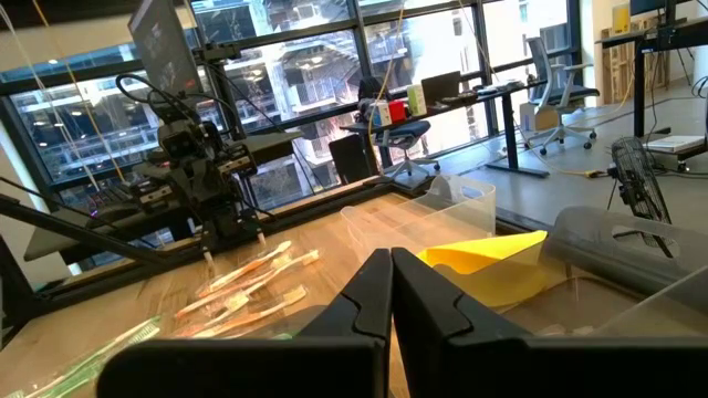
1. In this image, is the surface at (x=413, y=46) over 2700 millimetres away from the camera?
Yes.
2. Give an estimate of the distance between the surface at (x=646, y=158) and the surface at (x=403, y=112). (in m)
1.465
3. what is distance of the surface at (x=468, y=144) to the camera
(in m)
4.419
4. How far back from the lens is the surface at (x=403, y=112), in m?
2.587
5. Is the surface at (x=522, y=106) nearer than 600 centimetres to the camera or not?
Yes.
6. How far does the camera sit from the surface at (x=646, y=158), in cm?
160.1
